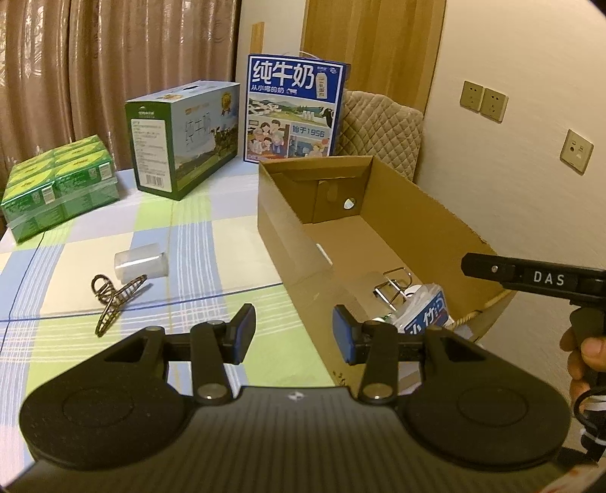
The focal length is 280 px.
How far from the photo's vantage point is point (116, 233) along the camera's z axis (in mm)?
425

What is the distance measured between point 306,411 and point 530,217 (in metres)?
0.83

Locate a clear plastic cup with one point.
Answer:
[139, 261]

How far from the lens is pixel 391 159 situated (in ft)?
2.71

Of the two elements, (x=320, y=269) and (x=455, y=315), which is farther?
(x=455, y=315)

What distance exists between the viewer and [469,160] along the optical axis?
73.8 cm

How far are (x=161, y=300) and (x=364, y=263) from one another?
30.3 centimetres

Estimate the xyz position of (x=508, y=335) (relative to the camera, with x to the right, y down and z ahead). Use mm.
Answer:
(665, 294, 662)

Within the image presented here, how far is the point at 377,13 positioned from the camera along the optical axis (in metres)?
0.57

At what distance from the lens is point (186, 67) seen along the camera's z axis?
110.2 cm

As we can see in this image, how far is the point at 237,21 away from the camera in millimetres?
1040

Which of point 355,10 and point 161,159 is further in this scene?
point 355,10

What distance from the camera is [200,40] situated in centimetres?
107.7

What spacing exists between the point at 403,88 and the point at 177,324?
88.7 cm

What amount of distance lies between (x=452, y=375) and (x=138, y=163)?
59.9 cm

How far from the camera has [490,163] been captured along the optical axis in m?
0.67

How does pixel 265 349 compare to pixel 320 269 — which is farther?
pixel 265 349

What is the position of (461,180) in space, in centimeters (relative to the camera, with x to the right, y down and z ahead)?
(53.2, -19.5, 78.7)
